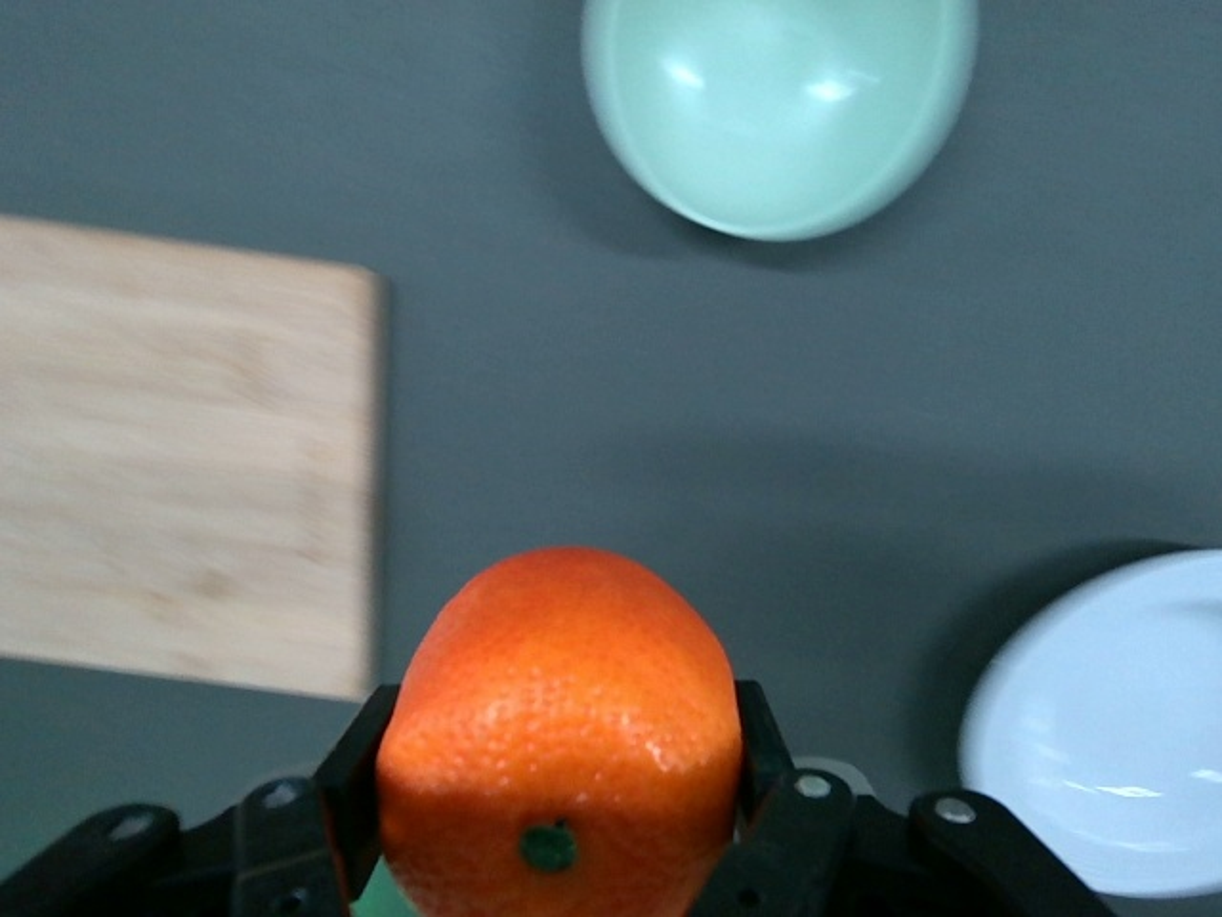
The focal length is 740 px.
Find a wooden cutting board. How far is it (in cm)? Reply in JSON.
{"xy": [188, 386], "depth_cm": 35.7}
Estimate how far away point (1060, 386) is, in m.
0.359
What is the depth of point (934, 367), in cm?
35.8
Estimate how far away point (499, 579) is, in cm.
14.3
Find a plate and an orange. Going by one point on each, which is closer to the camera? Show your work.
Plate: at (1093, 721), depth ≈ 40.3 cm
Orange: at (562, 749), depth ≈ 11.4 cm
Compare the depths: 11.4 < 40.3
Closer to the camera: orange
